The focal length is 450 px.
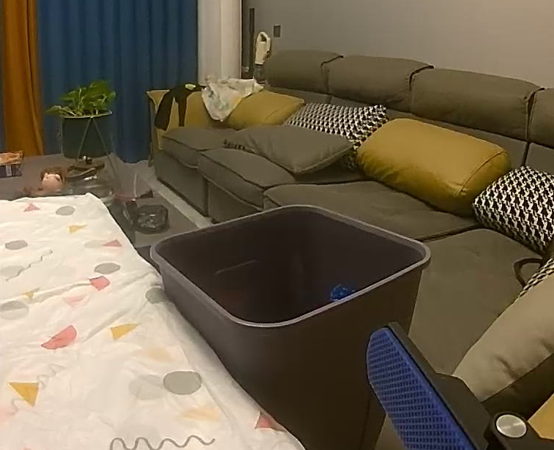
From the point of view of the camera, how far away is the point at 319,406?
1.305ft

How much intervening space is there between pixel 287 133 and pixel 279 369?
1.824 meters

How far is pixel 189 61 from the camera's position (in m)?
3.474

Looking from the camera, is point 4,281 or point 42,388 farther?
point 4,281

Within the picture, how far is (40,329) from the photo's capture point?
1.240 feet

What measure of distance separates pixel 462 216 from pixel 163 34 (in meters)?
2.742

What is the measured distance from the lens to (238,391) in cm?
34.1

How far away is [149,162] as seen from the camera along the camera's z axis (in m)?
3.318

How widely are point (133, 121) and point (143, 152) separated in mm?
259

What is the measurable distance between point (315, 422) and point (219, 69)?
322.7 centimetres

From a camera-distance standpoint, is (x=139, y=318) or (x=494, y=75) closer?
(x=139, y=318)

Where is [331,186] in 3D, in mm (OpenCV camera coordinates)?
(217, -149, 1793)

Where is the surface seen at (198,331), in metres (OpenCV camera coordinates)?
(-0.071, 0.100, 0.413)

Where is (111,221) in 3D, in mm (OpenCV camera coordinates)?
(-247, -5, 647)

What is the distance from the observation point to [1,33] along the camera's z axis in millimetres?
2571

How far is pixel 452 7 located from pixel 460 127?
2.083 feet

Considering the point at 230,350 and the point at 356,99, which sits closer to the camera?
the point at 230,350

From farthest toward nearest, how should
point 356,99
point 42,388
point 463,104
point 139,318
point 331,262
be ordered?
1. point 356,99
2. point 463,104
3. point 331,262
4. point 139,318
5. point 42,388

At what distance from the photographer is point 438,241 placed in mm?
1310

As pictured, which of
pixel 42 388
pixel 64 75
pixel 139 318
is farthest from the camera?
pixel 64 75

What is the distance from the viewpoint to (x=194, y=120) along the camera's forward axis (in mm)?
2840

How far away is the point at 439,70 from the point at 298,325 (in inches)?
77.05

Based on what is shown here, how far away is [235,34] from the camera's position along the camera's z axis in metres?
3.274
